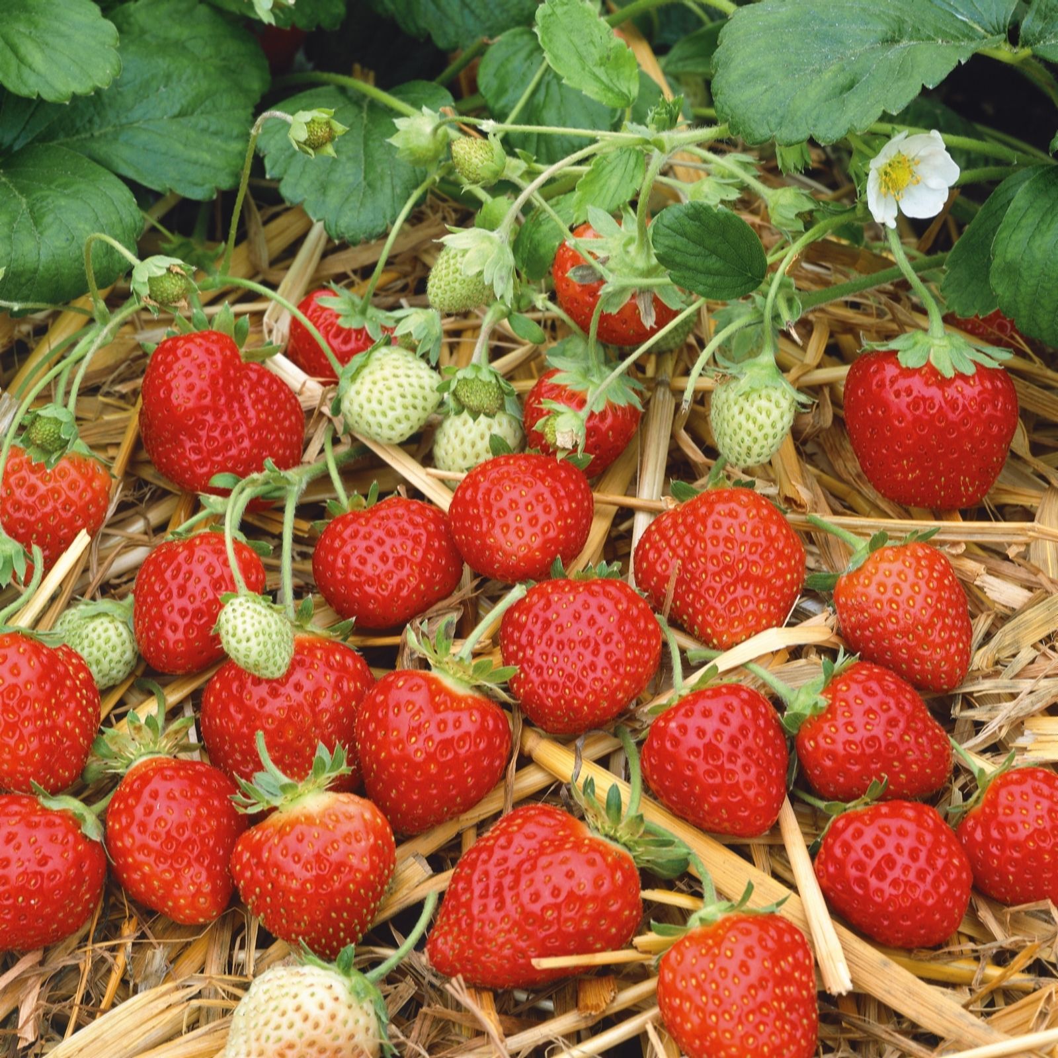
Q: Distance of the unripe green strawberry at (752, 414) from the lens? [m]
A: approx. 0.453 metres
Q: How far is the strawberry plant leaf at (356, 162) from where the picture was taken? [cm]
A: approx. 53.4 centimetres
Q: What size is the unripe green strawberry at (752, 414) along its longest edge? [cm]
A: approx. 2.8 centimetres
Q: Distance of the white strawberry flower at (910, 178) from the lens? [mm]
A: approx. 465 millimetres
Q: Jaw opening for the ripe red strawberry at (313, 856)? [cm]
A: approx. 3.6 centimetres
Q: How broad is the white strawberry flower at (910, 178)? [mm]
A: approx. 25 millimetres
